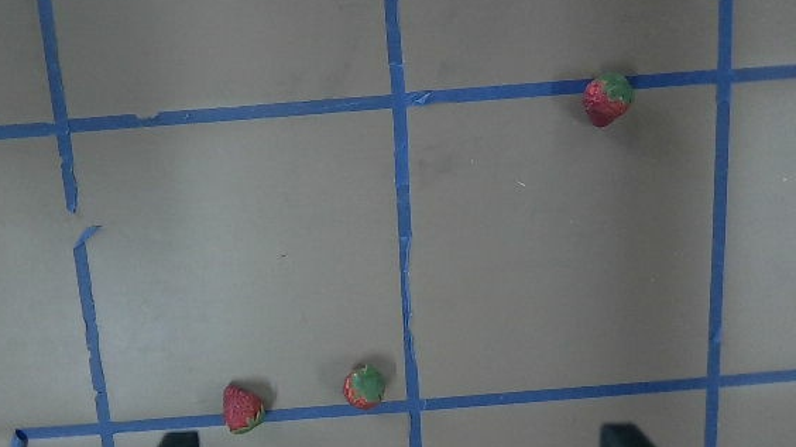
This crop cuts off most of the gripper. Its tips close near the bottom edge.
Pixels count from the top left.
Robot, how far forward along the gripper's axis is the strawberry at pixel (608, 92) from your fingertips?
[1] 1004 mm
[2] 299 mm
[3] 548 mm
2
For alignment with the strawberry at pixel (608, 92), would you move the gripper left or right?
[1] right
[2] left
1
